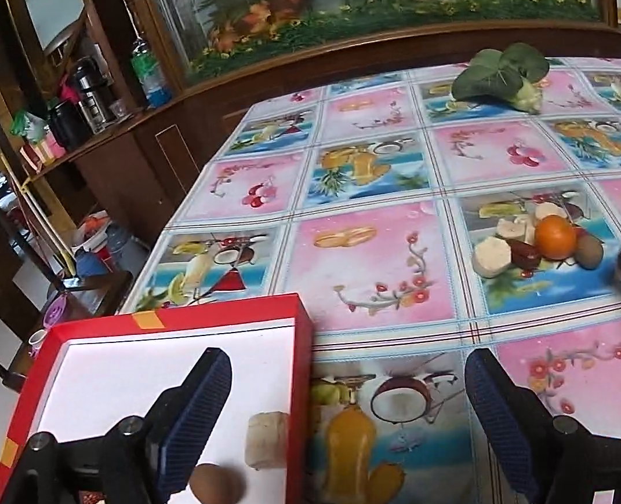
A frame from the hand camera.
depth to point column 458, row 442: 15.4 centimeters.
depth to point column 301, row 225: 33.3 centimeters.
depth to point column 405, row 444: 16.3 centimeters.
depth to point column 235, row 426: 18.6 centimeters.
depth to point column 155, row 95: 127.2 centimeters.
